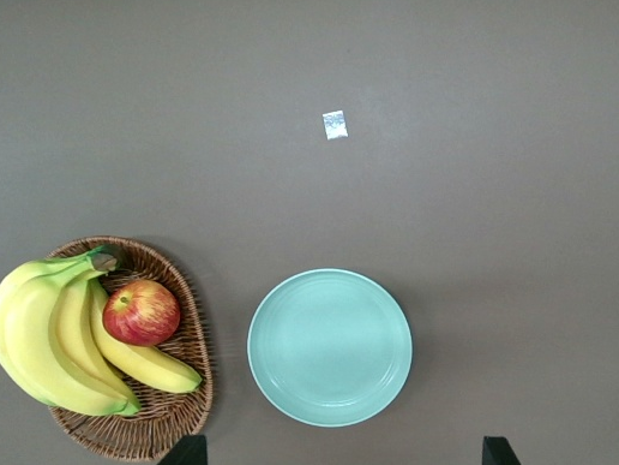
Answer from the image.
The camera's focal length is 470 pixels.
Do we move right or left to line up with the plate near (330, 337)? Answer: I'm going with left.
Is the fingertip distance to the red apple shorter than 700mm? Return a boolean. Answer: True
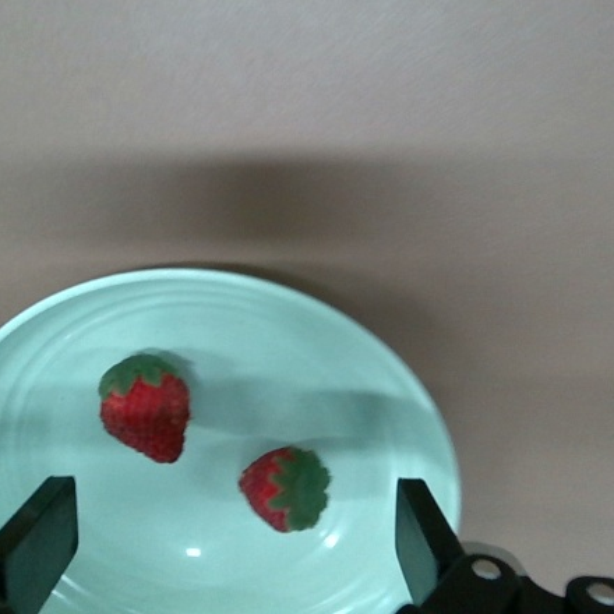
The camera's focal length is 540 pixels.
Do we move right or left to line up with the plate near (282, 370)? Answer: I'm going with right.
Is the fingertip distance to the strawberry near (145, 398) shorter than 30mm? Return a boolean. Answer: False
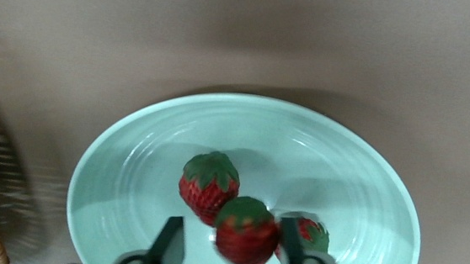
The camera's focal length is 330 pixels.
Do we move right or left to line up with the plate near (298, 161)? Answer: I'm going with right.
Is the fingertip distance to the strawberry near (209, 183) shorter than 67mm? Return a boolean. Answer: True
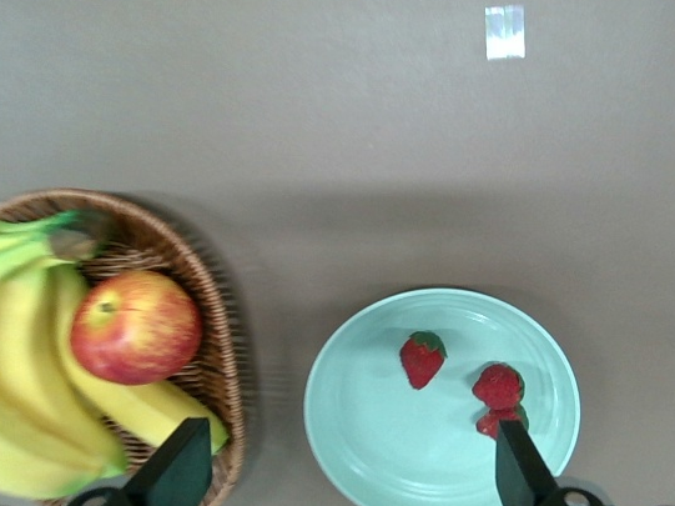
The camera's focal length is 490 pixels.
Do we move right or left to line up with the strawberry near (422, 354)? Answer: I'm going with right.
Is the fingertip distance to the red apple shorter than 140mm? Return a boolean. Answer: False
